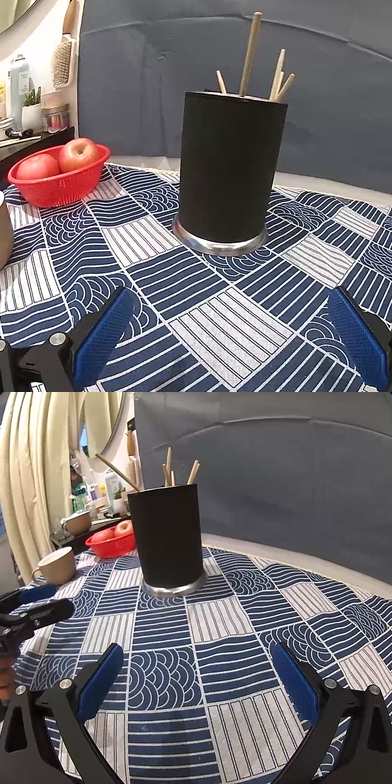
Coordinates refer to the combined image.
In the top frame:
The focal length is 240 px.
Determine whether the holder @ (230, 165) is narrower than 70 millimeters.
No.
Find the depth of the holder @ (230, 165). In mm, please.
216
